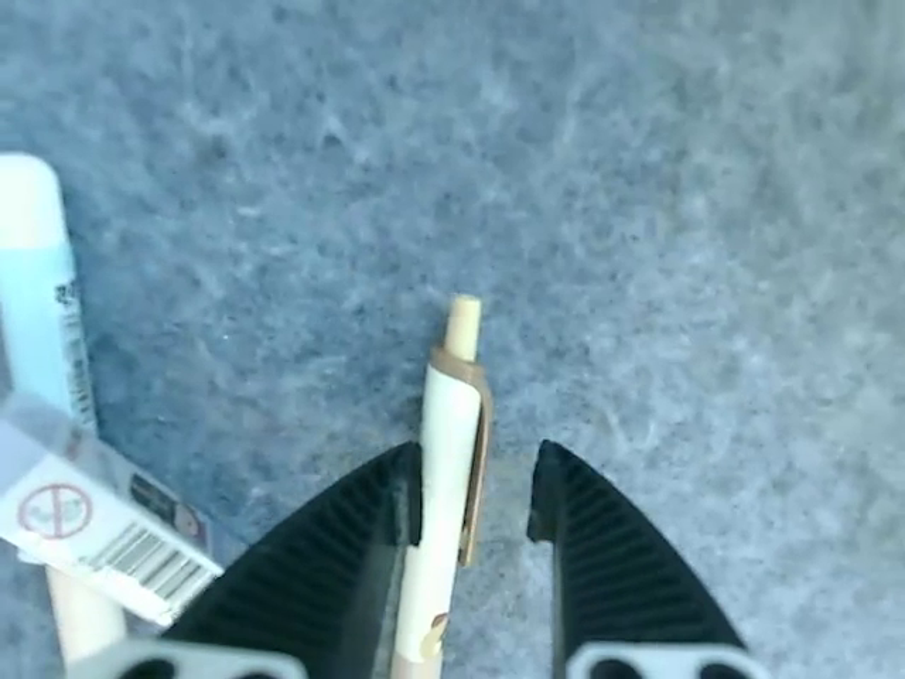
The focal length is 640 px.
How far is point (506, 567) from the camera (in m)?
0.137
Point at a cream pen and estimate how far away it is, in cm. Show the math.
Location: (450, 426)
Edge pixels: (422, 485), (480, 492)
Size in the image = sqrt((480 - 422)^2 + (492 - 485)^2) = 58 px
True size ≈ 1.1 cm
Distance from the camera = focal length * true size / size in the image = 640 * 1.1 / 58 = 12.1 cm
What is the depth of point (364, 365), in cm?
12.3
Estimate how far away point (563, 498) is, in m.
0.107
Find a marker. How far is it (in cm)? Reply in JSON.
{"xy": [41, 303], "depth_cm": 10.9}
